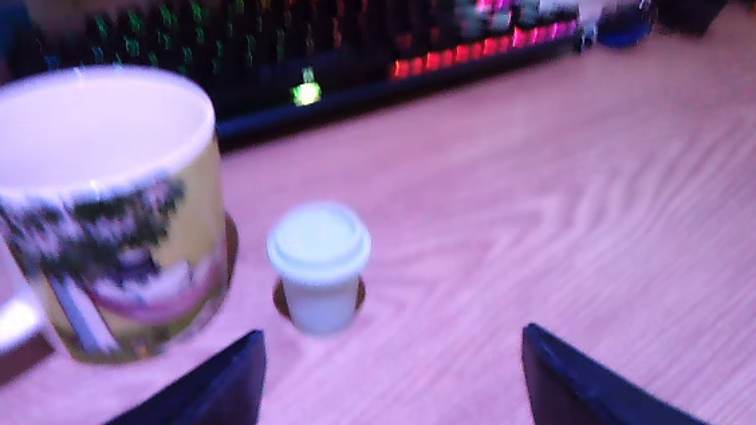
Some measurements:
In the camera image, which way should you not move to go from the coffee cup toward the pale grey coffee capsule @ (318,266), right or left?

Left

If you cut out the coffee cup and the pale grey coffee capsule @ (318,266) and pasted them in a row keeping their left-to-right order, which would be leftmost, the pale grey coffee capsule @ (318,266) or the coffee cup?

The coffee cup

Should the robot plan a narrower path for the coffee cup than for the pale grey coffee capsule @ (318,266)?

No

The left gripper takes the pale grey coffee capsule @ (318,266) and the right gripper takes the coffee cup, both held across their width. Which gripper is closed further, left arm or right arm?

Left arm

